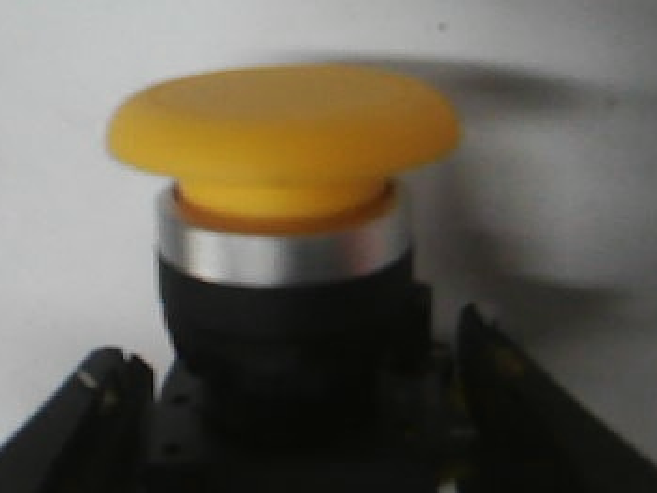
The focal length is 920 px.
I need the distance between the fingertips and the yellow cap at pixel (267, 146). (Unit: mm) A rough figure will do. Tell me briefly. My estimate: 40 mm.
